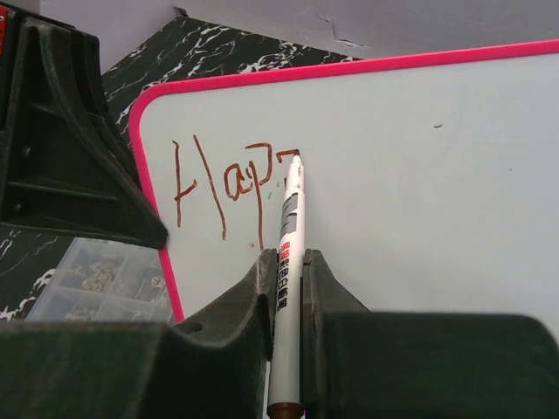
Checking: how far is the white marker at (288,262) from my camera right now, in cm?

13.4 centimeters.

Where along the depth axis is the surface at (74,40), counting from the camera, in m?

0.194 meters.

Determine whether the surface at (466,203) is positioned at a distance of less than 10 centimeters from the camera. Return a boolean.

False

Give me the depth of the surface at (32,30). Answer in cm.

16.9 centimeters.

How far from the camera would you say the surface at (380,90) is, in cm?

17.9 centimeters.

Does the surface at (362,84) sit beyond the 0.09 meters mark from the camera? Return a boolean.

True

